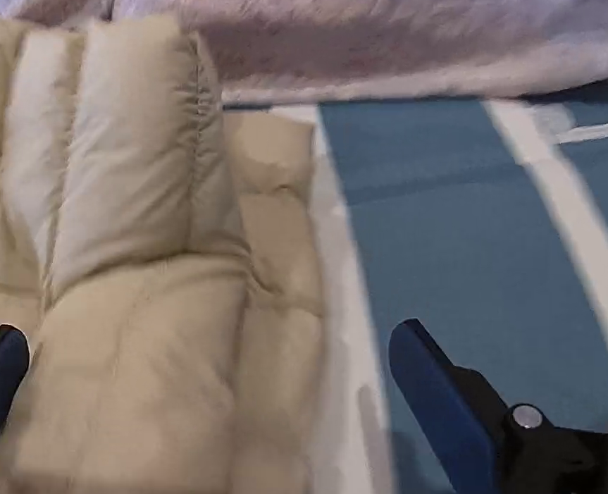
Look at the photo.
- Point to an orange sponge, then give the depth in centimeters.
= not in the image
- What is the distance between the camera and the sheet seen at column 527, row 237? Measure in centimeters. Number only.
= 18.5
